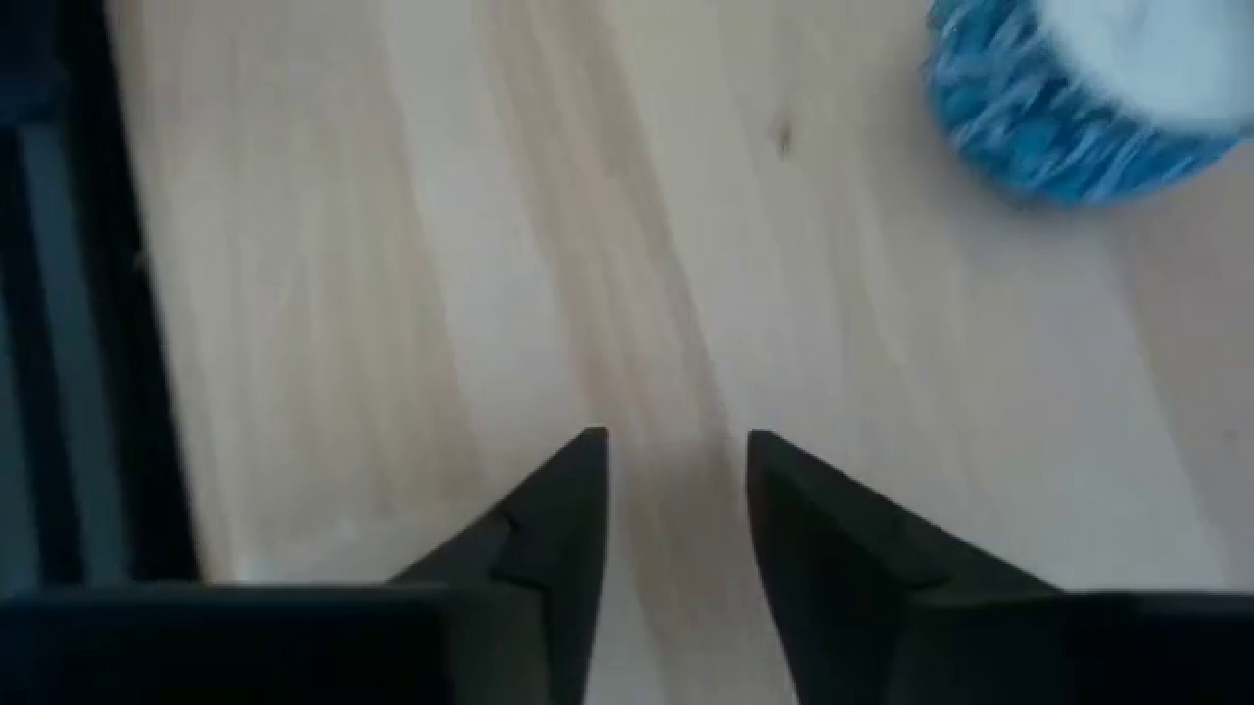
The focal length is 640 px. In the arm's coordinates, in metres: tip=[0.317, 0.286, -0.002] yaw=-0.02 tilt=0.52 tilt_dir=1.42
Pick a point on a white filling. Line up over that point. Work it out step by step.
White filling: pixel (1160, 51)
Spot straight below the gripper: (674, 458)
Gap right in the image ~ 0.085 m
Gap up in the image ~ 0.073 m
Image right, in the arm's axes = (cos(yaw), sin(yaw)) = (cos(-0.02), sin(-0.02)) = (1.000, -0.020)
Image up, in the arm's axes = (-sin(yaw), cos(yaw)) = (0.020, 1.000)
Move = gap right * image right + gap up * image up = 0.085 * (1.000, -0.020) + 0.073 * (0.020, 1.000) = (0.086, 0.071) m
Goal = tip + move = (0.317, 0.286) + (0.086, 0.071) = (0.403, 0.357) m
Distance to move = sqrt(0.086**2 + 0.071**2) = 0.112 m
Lined up to begin with (within 0.02 m)? 0.112 >= 0.02, so no
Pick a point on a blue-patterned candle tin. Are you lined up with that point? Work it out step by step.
Blue-patterned candle tin: pixel (1051, 140)
Spot straight below the gripper: (674, 458)
Gap right in the image ~ 0.065 m
Gap up in the image ~ 0.056 m
Image right, in the arm's axes = (cos(yaw), sin(yaw)) = (cos(-0.02), sin(-0.02)) = (1.000, -0.020)
Image up, in the arm's axes = (-sin(yaw), cos(yaw)) = (0.020, 1.000)
Move = gap right * image right + gap up * image up = 0.065 * (1.000, -0.020) + 0.056 * (0.020, 1.000) = (0.066, 0.055) m
Goal = tip + move = (0.317, 0.286) + (0.066, 0.055) = (0.383, 0.341) m
Distance to move = sqrt(0.066**2 + 0.055**2) = 0.086 m
Lined up (within 0.02 m)? 0.086 >= 0.02, so no
